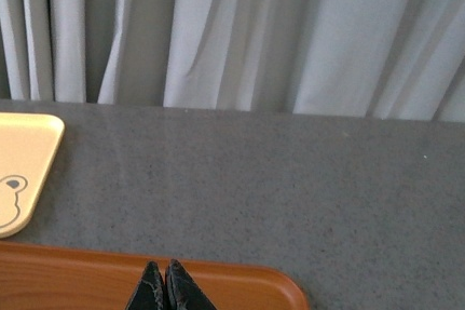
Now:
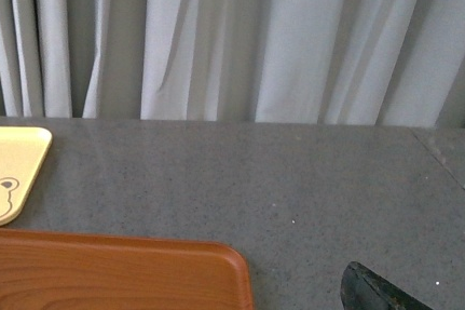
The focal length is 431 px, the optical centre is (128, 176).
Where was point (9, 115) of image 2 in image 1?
[14, 98]
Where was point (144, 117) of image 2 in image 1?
[167, 104]
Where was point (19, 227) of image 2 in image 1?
[29, 239]
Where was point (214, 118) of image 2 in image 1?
[247, 107]
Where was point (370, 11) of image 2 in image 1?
out of view
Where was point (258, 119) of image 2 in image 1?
[297, 110]
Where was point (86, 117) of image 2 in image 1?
[103, 102]
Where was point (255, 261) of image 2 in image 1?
[311, 291]
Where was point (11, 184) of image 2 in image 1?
[18, 183]
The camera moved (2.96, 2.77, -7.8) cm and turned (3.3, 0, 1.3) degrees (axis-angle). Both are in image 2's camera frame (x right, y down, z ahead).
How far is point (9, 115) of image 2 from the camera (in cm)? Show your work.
In image 1: (14, 98)
Lens distortion: small
Corrected for the turn = (14, 98) rotated by (-3.3, 0, -1.3) degrees = (14, 126)
Disparity in y = 126 - 115 = 11 px
Pixels from centre = 126 - 176 = -50 px
Depth = (focal length * move down - pixels from centre * move ahead) / disparity = (431 * 2.77 - (-50) * (-7.8)) / 11 = (1193.87 - 390) / 11 = 803.87 / 11 = 73.1 cm
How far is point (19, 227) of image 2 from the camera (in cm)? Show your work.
In image 1: (29, 239)
Lens distortion: small
Corrected for the turn = (29, 239) rotated by (-3.3, 0, -1.3) degrees = (30, 267)
Disparity in y = 267 - 227 = 40 px
Pixels from centre = 267 - 176 = 91 px
Depth = (focal length * move down - pixels from centre * move ahead) / disparity = (431 * 2.77 - 91 * (-7.8)) / 40 = (1193.87 - (-709.8)) / 40 = 1903.67 / 40 = 47.6 cm
